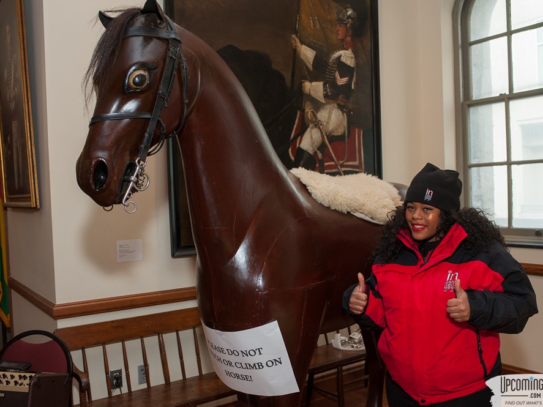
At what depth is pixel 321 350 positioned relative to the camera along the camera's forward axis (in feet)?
9.74

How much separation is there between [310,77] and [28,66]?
5.78ft

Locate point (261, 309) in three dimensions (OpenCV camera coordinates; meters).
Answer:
(-0.03, 0.35, 1.53)

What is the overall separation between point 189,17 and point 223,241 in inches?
68.4

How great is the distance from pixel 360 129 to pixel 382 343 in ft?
7.28

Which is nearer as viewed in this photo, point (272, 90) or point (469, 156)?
point (272, 90)

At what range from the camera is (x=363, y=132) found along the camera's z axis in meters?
3.58

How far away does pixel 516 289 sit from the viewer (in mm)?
1435

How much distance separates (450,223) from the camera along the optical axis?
1.60 metres

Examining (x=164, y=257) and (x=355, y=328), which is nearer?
(x=164, y=257)

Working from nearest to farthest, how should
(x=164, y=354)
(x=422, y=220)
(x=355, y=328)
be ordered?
(x=422, y=220), (x=164, y=354), (x=355, y=328)

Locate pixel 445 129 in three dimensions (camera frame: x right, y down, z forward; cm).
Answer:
(143, -61, 379)

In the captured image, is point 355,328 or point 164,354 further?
point 355,328

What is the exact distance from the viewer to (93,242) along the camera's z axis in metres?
2.51

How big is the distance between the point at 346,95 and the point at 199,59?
217cm

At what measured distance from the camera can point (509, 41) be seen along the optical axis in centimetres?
353

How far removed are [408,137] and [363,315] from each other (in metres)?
2.58

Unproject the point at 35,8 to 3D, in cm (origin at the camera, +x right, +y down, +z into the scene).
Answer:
(-126, -105, 252)

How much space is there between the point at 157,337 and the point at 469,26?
11.1ft

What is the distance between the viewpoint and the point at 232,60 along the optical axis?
2892mm

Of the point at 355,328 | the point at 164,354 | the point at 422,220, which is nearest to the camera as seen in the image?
the point at 422,220

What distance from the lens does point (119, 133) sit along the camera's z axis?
133cm

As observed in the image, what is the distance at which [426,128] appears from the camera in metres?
3.94
